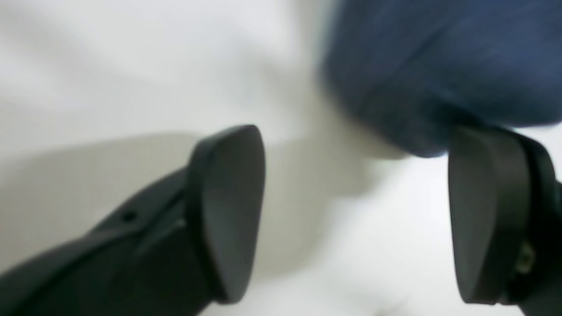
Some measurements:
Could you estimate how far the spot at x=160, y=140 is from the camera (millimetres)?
~139 mm
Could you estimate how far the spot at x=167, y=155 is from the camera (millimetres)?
~140 mm
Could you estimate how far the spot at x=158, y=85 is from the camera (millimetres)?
~137 mm
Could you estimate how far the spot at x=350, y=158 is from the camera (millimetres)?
~139 mm
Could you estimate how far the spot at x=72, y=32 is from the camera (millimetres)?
~134 mm
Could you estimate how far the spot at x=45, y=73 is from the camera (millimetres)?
~135 mm
